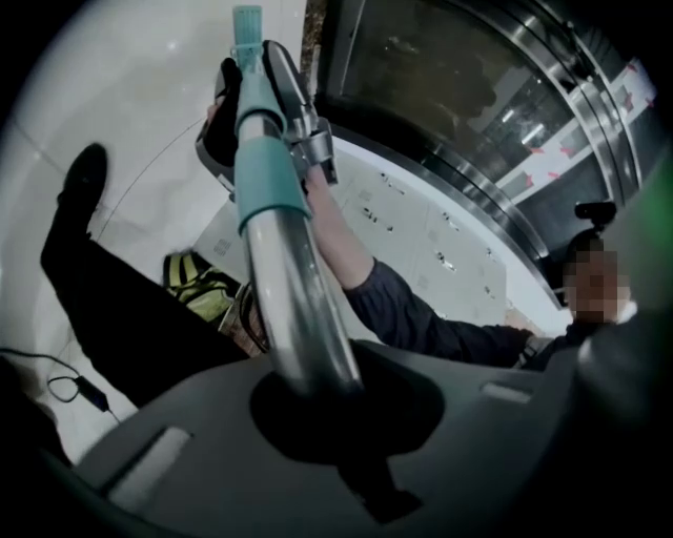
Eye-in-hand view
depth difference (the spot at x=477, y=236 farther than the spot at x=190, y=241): 36 cm.
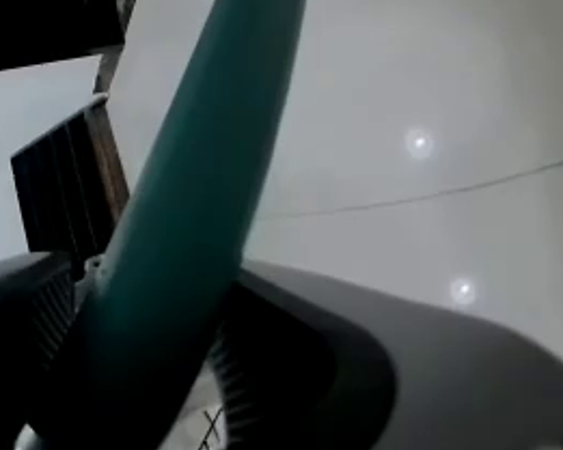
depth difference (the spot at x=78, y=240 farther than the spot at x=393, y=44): 170 cm.
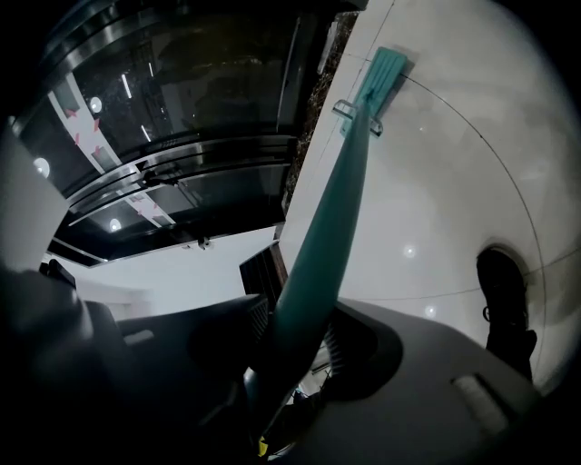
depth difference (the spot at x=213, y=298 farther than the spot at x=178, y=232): 112 cm.
